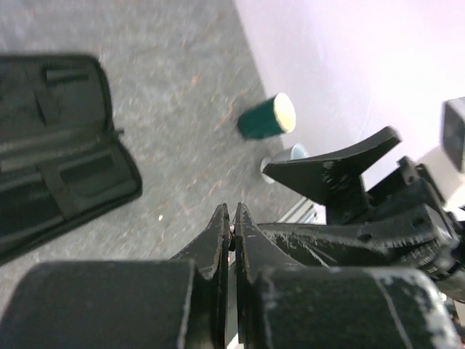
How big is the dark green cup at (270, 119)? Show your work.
Physical span ≈ 13.0 cm
Edges: (241, 134), (293, 108)
Span in pixels = √((293 − 241)² + (134 − 108)²) = 58 px
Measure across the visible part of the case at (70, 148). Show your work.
Physical span ≈ 21.8 cm
Edges: (70, 54), (70, 229)
Span in pixels = 229 − 54 = 175 px
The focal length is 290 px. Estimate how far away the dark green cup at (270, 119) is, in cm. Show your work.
Depth = focal length × physical span / span in pixels = 290 × 13.0 / 58 = 65.0 cm
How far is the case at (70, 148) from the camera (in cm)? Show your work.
Depth = focal length × physical span / span in pixels = 290 × 21.8 / 175 = 36.1 cm
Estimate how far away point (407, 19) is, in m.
0.607
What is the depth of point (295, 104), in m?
0.799
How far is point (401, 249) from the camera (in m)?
0.176
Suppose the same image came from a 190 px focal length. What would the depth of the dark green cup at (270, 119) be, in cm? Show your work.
Depth = focal length × physical span / span in pixels = 190 × 13.0 / 58 = 42.6 cm
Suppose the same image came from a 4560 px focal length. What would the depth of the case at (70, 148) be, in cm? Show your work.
Depth = focal length × physical span / span in pixels = 4560 × 21.8 / 175 = 568.0 cm
